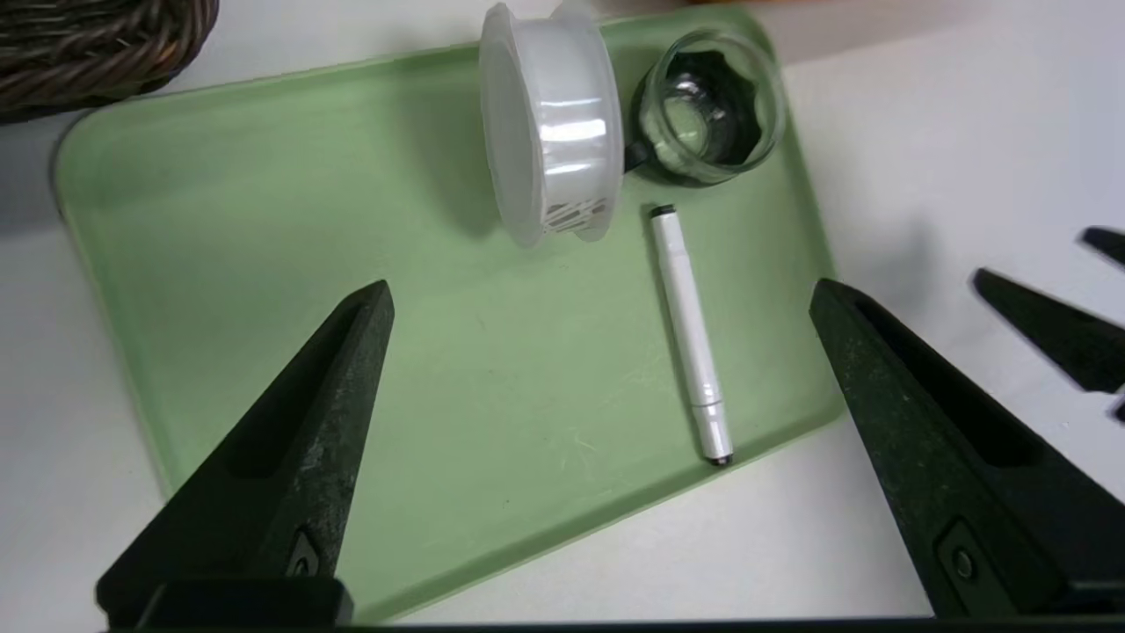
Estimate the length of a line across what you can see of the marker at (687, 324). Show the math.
True size: about 15.6 cm
Endpoints: (660, 207), (721, 465)
Size in pixels = sqrt((721 - 660)^2 + (465 - 207)^2) = 265 px
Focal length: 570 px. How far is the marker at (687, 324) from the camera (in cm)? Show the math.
Depth = focal length * true size / size in pixels = 570 * 15.6 / 265 = 33.6 cm
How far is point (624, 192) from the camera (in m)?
0.336
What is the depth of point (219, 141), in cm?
27.7
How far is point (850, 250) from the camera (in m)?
0.383
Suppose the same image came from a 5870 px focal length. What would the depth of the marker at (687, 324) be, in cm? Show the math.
Depth = focal length * true size / size in pixels = 5870 * 15.6 / 265 = 345.6 cm
